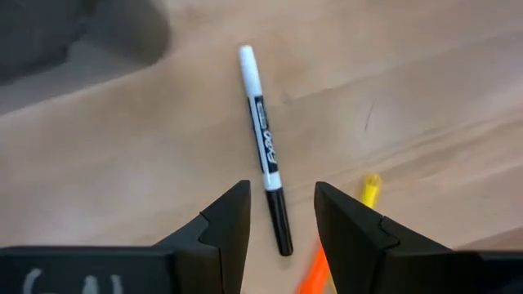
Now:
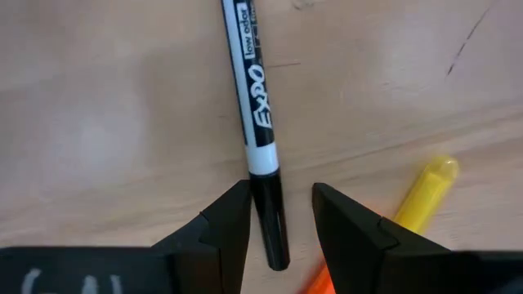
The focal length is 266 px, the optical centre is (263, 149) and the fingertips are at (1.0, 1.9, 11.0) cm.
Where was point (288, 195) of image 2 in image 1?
[289, 206]
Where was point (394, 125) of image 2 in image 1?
[342, 159]
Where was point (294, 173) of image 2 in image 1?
[291, 191]
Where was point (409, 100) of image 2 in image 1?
[347, 145]
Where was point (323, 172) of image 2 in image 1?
[308, 189]
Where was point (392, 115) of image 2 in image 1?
[340, 153]
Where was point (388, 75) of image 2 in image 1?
[335, 133]
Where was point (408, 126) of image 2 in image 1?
[349, 159]
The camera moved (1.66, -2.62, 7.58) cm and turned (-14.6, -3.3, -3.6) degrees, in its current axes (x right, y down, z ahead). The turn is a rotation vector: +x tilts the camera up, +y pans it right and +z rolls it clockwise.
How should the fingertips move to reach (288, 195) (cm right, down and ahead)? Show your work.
Same point in image 1: (289, 206)
Lens distortion: small
Without the rotation = (289, 206) rotated by (14.6, 3.3, 3.6) degrees = (302, 140)
Disparity in y = 140 - 195 = -55 px
Pixels from centre = 140 - 149 = -9 px
Depth = (focal length · move down - pixels from centre · move ahead) / disparity = (266 · (-2.62) - (-9) · 7.58) / (-55) = (-696.92 - (-68.22)) / (-55) = -628.7 / (-55) = 11.4 cm
Right of the camera = (x - centre x) · depth / focal length = (288 - 263) · 11.4 / 266 = 1.1 cm
Down from the camera = (y - centre y) · depth / focal length = (195 - 149) · 11.4 / 266 = 2.0 cm
Offset = (right, down, depth) - fingertips = (1.1, 2.0, 11.4) - (1.0, 1.9, 11.0) = (0.1, 0.1, 0.4) cm
Between the fingers? yes
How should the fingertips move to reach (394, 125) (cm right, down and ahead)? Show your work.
Same point in image 1: (342, 159)
Lens distortion: small
Without the rotation = (342, 159) rotated by (14.6, 3.3, 3.6) degrees = (362, 96)
Disparity in x = 362 - 394 = -32 px
Pixels from centre = 362 - 263 = 99 px
Depth = (focal length · move right - pixels from centre · move ahead) / disparity = (266 · 1.66 - 99 · 7.58) / (-32) = (441.56 - 750.42) / (-32) = -308.86 / (-32) = 9.7 cm
Right of the camera = (x - centre x) · depth / focal length = (394 - 263) · 9.7 / 266 = 4.8 cm
Down from the camera = (y - centre y) · depth / focal length = (125 - 149) · 9.7 / 266 = -0.9 cm
Offset = (right, down, depth) - fingertips = (4.8, -0.9, 9.7) - (1.0, 1.9, 11.0) = (3.8, -2.8, -1.3) cm
Between the fingers? no
